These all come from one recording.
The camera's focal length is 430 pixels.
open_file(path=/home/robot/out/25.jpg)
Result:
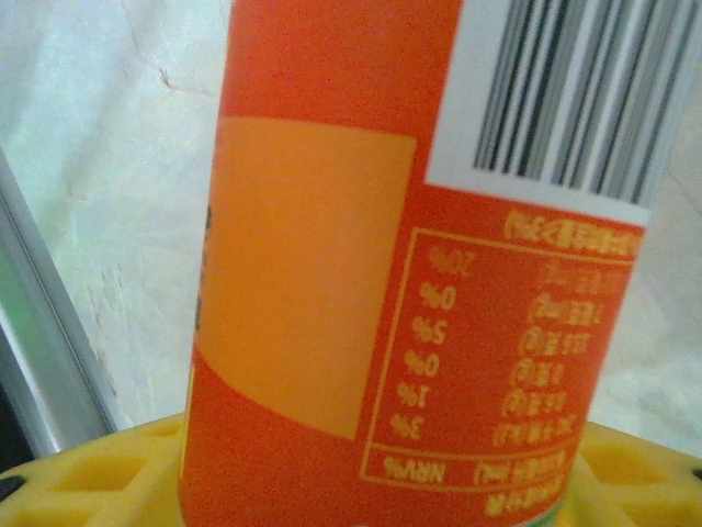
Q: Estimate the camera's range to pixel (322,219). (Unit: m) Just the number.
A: 0.047
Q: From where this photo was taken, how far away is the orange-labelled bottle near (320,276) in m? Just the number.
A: 0.047
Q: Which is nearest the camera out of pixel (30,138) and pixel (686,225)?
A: pixel (686,225)
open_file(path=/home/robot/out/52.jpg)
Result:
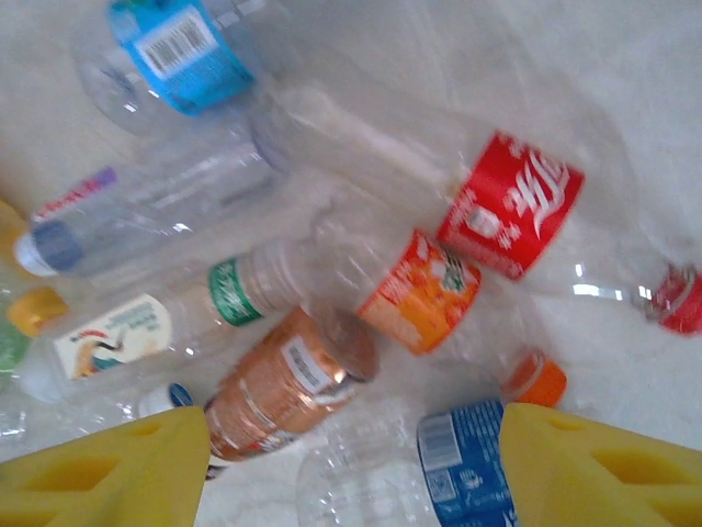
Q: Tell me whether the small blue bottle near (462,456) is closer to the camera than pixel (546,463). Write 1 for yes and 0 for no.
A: 0
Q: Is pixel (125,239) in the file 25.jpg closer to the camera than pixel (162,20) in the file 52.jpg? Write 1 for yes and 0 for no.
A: 1
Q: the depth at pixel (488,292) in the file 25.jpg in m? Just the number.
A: 0.047
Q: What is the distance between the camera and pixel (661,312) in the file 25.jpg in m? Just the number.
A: 0.092
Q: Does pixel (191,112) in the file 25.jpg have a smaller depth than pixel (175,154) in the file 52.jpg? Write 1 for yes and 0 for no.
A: 1
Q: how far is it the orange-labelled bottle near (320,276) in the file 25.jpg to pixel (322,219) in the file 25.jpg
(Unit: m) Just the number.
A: 0.006
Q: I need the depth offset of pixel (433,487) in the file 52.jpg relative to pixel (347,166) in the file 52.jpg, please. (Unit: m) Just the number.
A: -0.041
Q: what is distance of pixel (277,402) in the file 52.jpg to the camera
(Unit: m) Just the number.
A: 0.219
